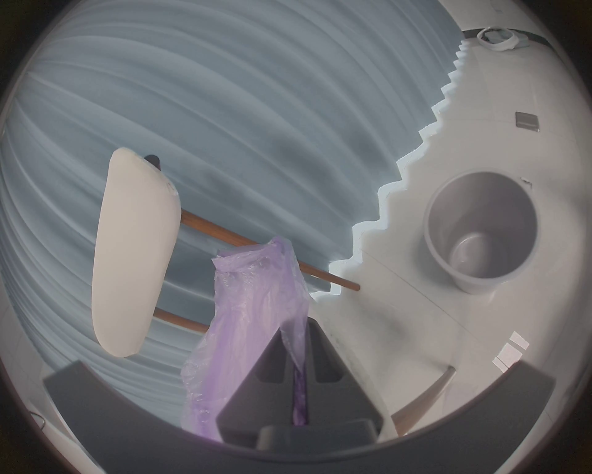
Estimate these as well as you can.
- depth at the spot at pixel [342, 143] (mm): 532
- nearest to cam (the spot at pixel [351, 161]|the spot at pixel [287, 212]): spot at pixel [287, 212]
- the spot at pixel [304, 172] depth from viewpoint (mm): 522
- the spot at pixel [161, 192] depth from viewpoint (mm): 184
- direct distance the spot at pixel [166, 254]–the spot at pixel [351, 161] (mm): 663
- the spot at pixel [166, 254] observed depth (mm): 275
